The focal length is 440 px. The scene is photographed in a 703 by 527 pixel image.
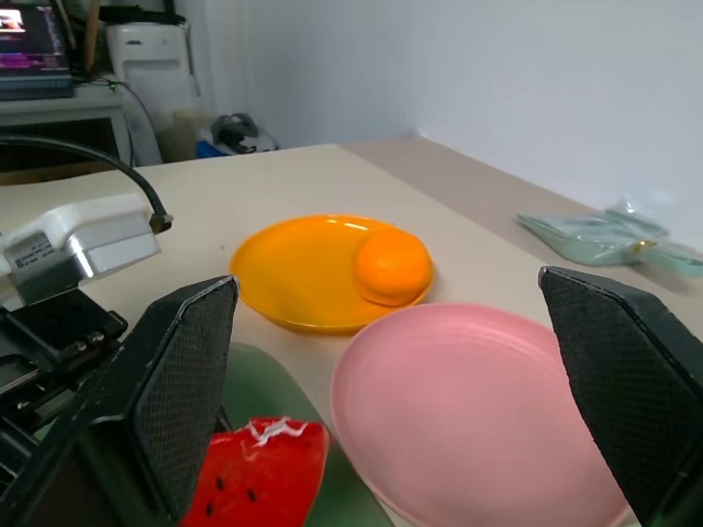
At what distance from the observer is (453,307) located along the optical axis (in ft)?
1.222

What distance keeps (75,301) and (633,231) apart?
0.579 metres

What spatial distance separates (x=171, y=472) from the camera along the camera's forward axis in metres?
0.065

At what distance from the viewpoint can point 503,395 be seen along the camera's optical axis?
11.95 inches

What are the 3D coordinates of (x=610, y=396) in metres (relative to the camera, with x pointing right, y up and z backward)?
(0.046, -0.024, -0.076)

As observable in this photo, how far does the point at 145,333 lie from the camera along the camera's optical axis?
6.8 centimetres

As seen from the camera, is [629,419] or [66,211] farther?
[66,211]

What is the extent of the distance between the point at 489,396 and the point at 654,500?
250mm

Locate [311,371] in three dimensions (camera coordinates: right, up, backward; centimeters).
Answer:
(-2.7, -8.1, -32.4)

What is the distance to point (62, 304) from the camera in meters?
0.177

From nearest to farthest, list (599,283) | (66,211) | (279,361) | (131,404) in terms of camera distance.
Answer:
(131,404) < (599,283) < (66,211) < (279,361)

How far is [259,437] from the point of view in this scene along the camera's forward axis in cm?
19.1

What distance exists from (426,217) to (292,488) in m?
0.428

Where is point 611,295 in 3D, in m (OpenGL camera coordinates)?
(0.047, -0.006, -0.077)

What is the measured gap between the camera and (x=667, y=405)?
0.063m

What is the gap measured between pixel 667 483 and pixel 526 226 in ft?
1.732

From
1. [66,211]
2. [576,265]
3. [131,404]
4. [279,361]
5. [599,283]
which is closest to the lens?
[131,404]

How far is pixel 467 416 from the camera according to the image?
0.946 ft

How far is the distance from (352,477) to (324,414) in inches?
1.90

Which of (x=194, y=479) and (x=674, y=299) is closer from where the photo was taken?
(x=194, y=479)

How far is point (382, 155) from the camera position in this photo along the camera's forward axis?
0.785 metres

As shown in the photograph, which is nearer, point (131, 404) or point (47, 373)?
point (131, 404)

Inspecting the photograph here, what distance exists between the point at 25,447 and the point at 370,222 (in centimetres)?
39.5
